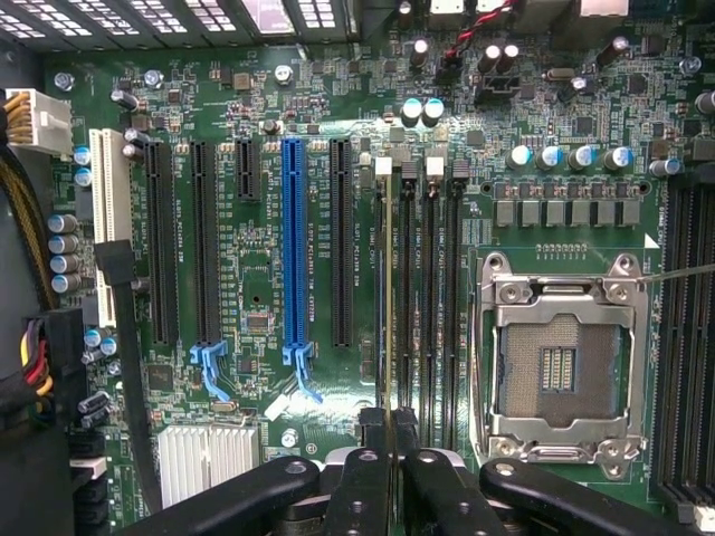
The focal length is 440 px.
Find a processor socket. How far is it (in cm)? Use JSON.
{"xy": [560, 367], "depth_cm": 19.3}
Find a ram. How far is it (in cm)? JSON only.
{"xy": [385, 292], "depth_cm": 19.4}
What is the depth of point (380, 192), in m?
0.190
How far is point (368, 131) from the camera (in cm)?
19.1
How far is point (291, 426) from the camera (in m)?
0.205
